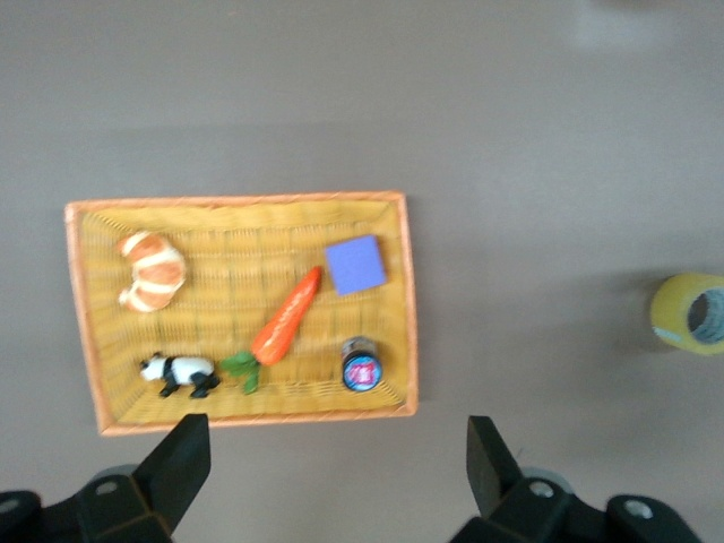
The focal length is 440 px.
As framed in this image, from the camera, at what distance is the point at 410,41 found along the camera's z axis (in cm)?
57.0

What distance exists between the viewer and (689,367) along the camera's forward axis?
2.160 feet

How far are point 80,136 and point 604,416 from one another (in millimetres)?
826

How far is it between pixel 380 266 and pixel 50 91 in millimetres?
465

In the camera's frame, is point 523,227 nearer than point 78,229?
No

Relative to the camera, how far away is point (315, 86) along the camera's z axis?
56.6cm

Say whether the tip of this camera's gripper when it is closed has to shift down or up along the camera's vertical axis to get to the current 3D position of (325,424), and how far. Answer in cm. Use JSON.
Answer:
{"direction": "down", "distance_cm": 14.8}

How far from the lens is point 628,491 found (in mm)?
674

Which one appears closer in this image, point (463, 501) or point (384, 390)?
point (384, 390)

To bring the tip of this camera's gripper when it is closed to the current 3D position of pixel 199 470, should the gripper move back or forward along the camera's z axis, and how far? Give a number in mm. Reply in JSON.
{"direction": "back", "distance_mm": 21}

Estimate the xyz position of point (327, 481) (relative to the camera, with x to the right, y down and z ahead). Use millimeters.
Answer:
(-55, 296, 630)

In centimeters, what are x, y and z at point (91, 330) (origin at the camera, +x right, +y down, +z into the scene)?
(-32.9, 6.5, 52.2)

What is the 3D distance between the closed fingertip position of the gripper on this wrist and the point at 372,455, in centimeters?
50.7

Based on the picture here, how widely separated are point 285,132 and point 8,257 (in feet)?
1.28

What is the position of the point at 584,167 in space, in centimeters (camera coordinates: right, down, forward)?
(30.6, -15.2, 60.9)

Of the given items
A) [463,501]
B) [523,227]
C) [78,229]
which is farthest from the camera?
[463,501]

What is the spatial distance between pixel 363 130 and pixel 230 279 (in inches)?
10.43

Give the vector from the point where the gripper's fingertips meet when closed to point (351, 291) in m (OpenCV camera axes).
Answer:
(-0.007, -0.044, 0.368)

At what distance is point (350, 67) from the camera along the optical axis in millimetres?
567

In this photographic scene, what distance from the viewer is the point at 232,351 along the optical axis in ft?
1.94

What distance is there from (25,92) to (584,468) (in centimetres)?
92.5

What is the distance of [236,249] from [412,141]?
273mm

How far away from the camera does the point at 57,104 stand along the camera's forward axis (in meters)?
0.54

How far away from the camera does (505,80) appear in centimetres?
58.6

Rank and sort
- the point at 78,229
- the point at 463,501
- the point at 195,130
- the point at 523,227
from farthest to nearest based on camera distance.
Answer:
1. the point at 463,501
2. the point at 523,227
3. the point at 195,130
4. the point at 78,229

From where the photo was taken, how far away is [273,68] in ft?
1.83

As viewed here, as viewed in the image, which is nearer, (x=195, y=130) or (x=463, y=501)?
(x=195, y=130)
